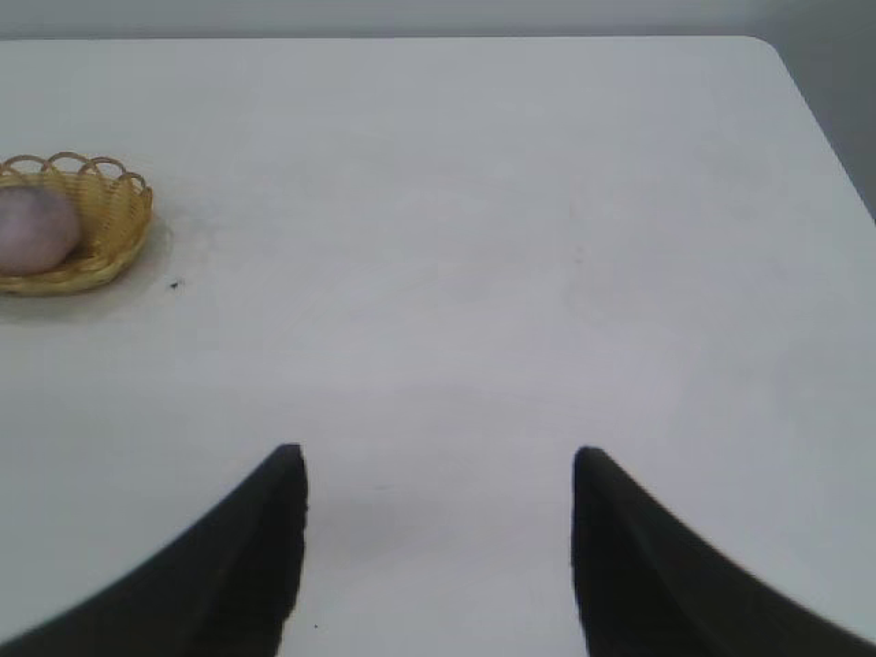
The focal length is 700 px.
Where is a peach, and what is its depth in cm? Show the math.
Pixel: (37, 226)
Opposite edges: (40, 188), (40, 271)
Span in pixels = 271 - 188 = 83 px
Actual span ≈ 5.1 cm
Depth = focal length × actual span / span in pixels = 700 × 5.1 / 83 = 43.0 cm
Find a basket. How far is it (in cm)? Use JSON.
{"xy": [111, 226], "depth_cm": 44.6}
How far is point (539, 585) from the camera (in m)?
0.31
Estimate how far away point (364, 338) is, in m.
0.41
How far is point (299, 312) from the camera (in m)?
0.42
